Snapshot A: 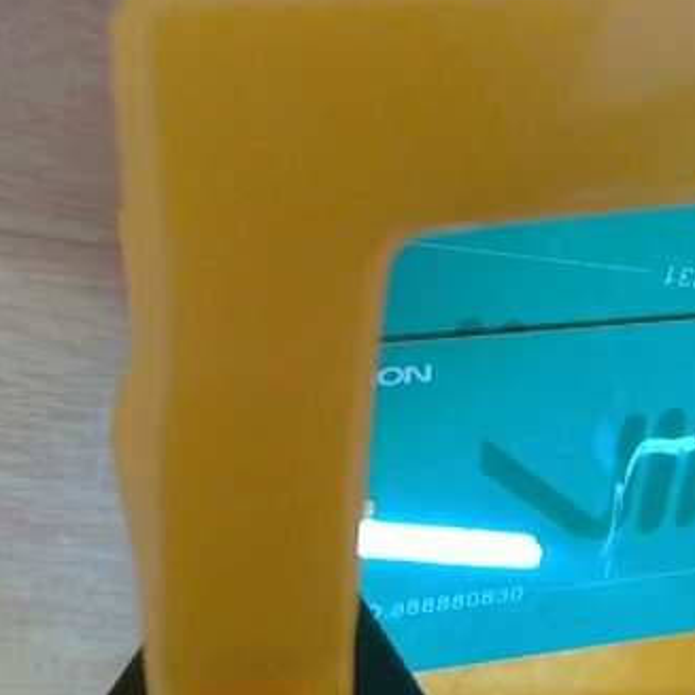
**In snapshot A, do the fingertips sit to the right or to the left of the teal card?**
Left

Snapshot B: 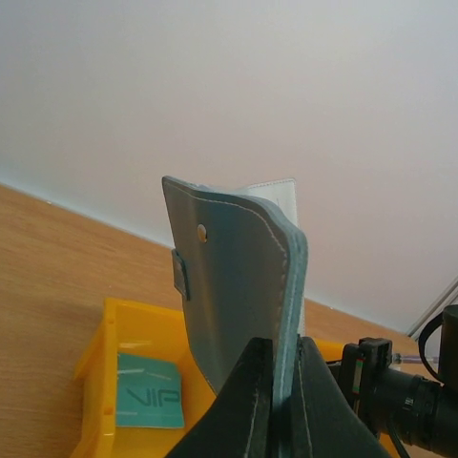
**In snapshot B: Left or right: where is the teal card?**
Left

